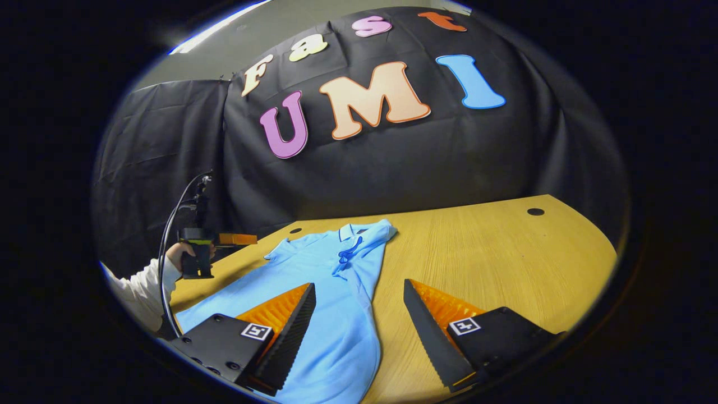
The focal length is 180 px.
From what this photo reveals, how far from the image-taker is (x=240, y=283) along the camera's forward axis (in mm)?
334

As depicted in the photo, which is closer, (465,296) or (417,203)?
(465,296)

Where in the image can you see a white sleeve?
(137, 292)

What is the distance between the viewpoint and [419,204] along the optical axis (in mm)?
590

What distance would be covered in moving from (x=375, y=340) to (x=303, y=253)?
0.35 metres

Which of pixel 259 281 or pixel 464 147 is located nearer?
pixel 259 281

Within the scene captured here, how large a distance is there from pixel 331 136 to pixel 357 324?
650mm

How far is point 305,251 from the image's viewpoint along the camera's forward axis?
475 mm

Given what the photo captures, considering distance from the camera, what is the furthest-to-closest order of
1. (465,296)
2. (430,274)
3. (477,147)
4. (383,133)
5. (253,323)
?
(383,133)
(477,147)
(430,274)
(465,296)
(253,323)

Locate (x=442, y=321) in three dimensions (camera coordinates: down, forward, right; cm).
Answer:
(7.4, 7.4, 4.8)

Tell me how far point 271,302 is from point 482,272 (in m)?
0.29

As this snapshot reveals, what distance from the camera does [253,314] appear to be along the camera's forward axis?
7.7cm

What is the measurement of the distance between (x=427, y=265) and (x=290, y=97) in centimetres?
85.4

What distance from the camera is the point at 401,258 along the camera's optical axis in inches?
13.14

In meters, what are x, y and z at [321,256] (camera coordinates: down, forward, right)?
(0.138, 0.421, -0.092)

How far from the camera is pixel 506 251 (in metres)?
0.24

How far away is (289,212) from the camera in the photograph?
843 millimetres

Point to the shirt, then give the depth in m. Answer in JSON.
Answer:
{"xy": [331, 292], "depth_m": 0.275}

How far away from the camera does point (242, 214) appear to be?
2.985 ft
